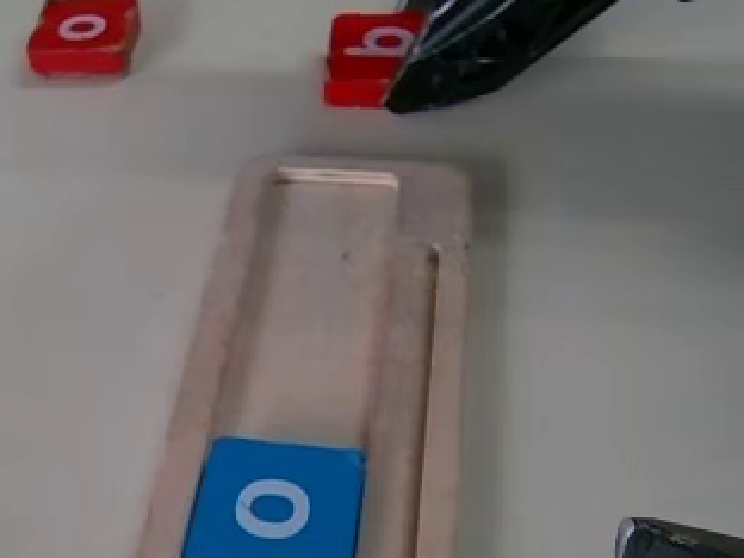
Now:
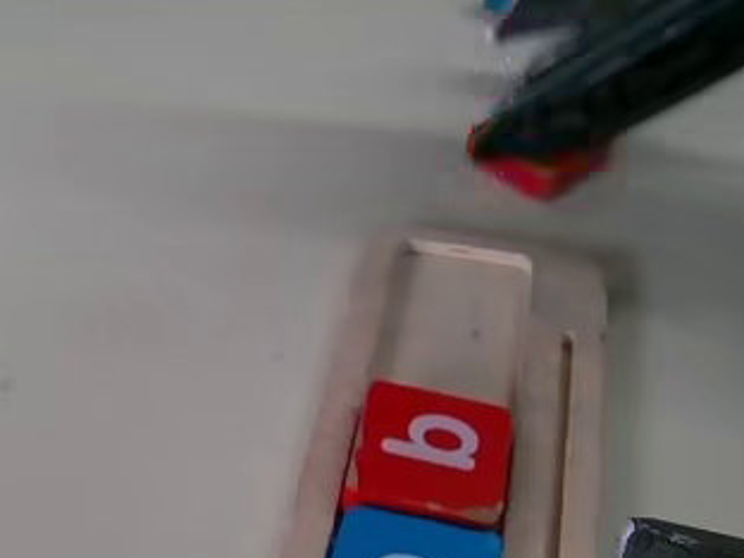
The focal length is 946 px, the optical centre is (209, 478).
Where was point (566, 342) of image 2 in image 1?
[432, 255]
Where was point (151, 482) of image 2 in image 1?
[34, 435]
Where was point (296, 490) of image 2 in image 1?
[169, 427]
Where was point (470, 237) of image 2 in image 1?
[339, 160]
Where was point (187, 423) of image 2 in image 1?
[67, 373]
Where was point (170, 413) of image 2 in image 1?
[51, 366]
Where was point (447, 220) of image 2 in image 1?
[318, 145]
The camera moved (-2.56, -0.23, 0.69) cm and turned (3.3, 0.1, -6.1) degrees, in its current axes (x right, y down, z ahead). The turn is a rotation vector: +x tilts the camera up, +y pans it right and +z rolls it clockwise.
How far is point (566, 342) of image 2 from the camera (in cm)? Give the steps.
Match in image 1: (432, 255)
Lens distortion: small
With the camera's turn undone = (432, 255) rotated by (-3.3, -0.1, 6.1) degrees = (447, 336)
Disparity in x = 447 - 566 = -119 px
Pixels from centre = 447 - 209 = 238 px
Depth = (focal length * move right - pixels from centre * move ahead) / disparity = (946 * (-2.56) - 238 * 0.69) / (-119) = (-2421.76 - 164.22) / (-119) = -2585.98 / (-119) = 21.7 cm
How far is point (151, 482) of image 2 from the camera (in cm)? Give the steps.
Match in image 1: (34, 435)
Lens distortion: small
With the camera's turn undone = (34, 435) rotated by (-3.3, -0.1, 6.1) degrees = (35, 471)
Disparity in x = 35 - 151 = -116 px
Pixels from centre = 35 - 209 = -174 px
Depth = (focal length * move right - pixels from centre * move ahead) / disparity = (946 * (-2.56) - (-174) * 0.69) / (-116) = (-2421.76 - (-120.06)) / (-116) = -2301.7 / (-116) = 19.8 cm
